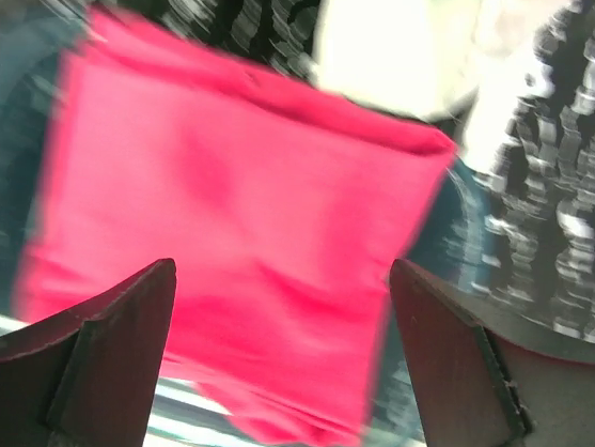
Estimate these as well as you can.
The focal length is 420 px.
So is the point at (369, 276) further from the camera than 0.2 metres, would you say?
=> yes
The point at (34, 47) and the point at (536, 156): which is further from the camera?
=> point at (536, 156)
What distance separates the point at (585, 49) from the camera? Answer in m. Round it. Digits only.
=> 0.38
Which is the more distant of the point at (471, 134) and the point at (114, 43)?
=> point at (471, 134)
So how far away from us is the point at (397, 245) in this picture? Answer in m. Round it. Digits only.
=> 0.31
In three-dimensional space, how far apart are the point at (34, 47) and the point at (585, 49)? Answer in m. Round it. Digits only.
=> 0.45
